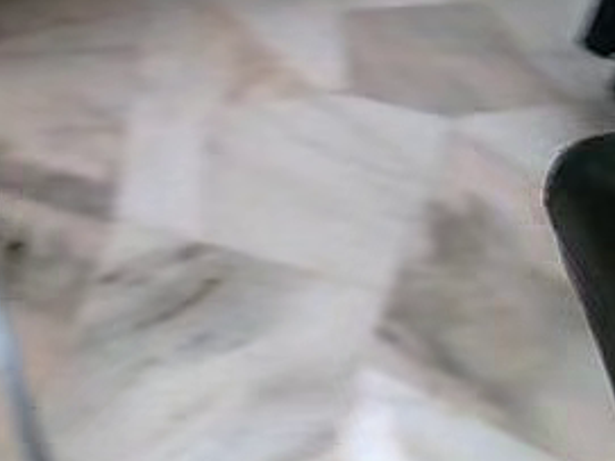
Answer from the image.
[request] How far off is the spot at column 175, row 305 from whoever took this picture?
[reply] 1063 mm
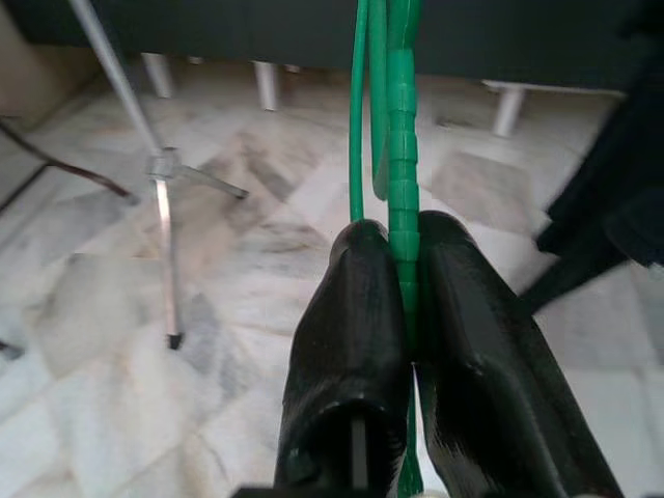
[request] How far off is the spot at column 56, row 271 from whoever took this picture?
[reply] 1003 mm
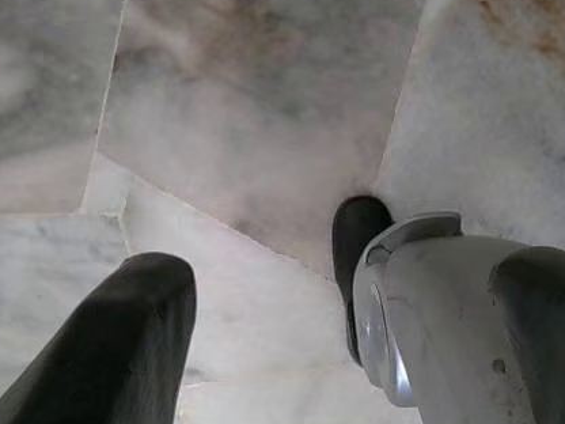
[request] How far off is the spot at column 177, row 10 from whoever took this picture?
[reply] 598 mm
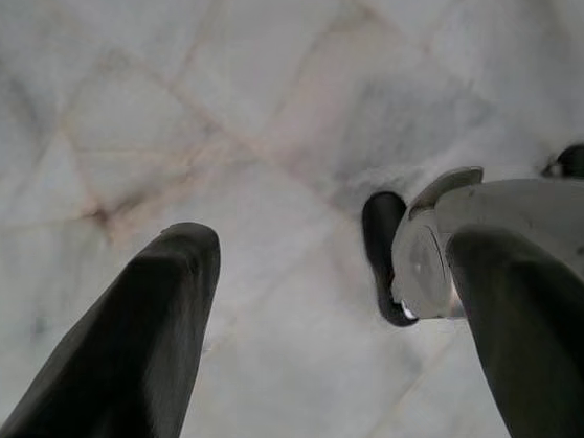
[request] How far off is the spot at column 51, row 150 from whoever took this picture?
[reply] 631 mm
